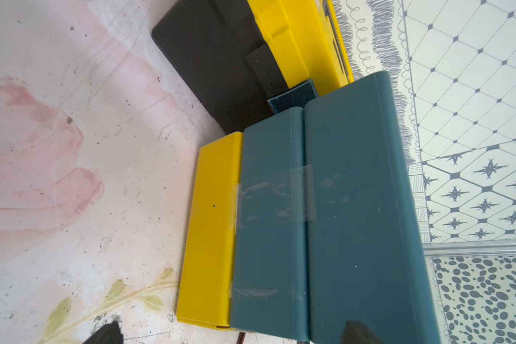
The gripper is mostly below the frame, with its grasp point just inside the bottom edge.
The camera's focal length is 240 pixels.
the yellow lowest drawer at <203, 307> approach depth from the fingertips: 10 cm
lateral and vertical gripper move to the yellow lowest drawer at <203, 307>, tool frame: 3 cm left and 10 cm down
